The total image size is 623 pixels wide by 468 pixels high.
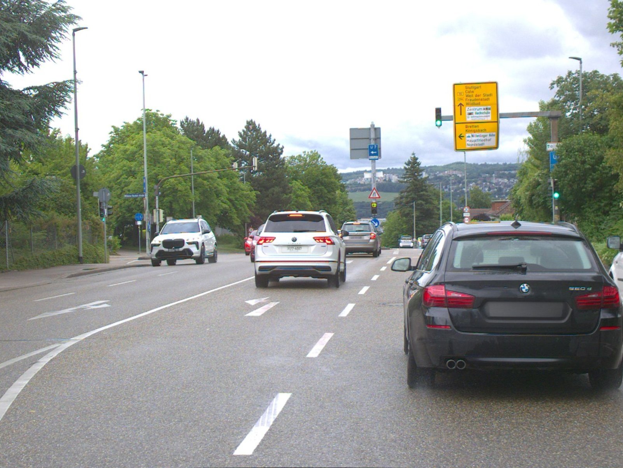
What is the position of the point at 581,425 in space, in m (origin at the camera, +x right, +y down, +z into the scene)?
(1.98, 1.39, 9.83)

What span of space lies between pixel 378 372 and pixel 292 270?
1461 cm

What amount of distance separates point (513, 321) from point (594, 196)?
160 ft

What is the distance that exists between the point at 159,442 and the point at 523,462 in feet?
8.10

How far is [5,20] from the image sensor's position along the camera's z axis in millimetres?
41112

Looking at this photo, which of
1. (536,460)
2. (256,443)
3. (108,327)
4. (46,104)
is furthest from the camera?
(46,104)

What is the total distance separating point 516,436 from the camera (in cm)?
935

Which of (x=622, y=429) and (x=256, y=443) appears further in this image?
(x=622, y=429)

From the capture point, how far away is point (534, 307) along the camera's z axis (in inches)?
402

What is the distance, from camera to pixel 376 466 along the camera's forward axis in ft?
26.8

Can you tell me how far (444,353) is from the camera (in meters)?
10.3

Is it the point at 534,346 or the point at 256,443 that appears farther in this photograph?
the point at 534,346

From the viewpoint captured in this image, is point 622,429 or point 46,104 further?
point 46,104

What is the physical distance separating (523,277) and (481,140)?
161 feet

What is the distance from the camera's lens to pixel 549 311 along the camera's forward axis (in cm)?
1019

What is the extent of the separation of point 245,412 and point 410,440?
176cm

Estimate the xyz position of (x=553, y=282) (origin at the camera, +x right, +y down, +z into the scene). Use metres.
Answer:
(1.85, 0.37, 10.25)

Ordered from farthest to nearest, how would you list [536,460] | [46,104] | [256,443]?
[46,104]
[256,443]
[536,460]

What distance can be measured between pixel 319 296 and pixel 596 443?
16.5 meters

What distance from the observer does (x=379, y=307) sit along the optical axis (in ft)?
73.5

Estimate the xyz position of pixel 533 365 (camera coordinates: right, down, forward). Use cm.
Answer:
(170, 100, 1025)

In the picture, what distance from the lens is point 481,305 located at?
1031cm

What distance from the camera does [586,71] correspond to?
202ft
